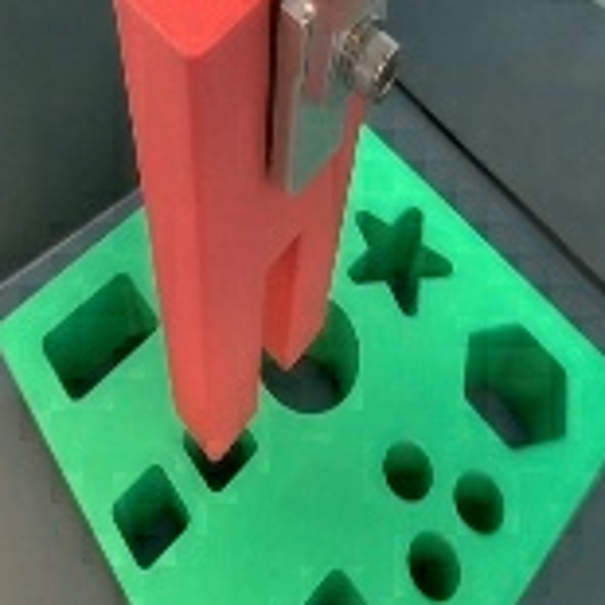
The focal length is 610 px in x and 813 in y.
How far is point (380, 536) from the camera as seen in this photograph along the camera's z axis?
10.87 inches

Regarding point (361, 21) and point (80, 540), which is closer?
point (361, 21)

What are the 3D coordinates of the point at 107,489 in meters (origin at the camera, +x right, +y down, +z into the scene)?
(-0.087, 0.063, 0.270)

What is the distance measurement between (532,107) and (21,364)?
13.43 inches

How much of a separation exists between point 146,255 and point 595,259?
277 mm

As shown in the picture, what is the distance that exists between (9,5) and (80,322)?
135mm

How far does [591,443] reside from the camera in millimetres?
305

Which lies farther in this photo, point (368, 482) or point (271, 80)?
point (368, 482)

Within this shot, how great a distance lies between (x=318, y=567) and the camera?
0.27 m

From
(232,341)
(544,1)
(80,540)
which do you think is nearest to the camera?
(232,341)

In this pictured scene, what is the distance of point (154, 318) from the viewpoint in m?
0.32

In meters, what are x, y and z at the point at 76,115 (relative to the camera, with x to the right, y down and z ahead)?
(-0.139, -0.086, 0.355)

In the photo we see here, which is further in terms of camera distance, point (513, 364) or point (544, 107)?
point (544, 107)

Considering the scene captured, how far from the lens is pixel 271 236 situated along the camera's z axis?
16.9 cm

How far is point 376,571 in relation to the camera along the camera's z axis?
270mm

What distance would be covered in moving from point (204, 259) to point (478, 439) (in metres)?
0.19

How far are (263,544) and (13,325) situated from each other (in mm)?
149

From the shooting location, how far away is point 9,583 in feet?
0.97

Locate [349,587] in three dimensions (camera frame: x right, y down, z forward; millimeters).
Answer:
(19, 90, 272)

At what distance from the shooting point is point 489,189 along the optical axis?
1.422 feet

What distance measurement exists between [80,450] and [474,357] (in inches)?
8.08

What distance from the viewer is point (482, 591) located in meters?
0.27

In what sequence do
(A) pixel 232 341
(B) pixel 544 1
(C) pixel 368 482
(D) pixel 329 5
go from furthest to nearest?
(B) pixel 544 1 > (C) pixel 368 482 > (A) pixel 232 341 > (D) pixel 329 5
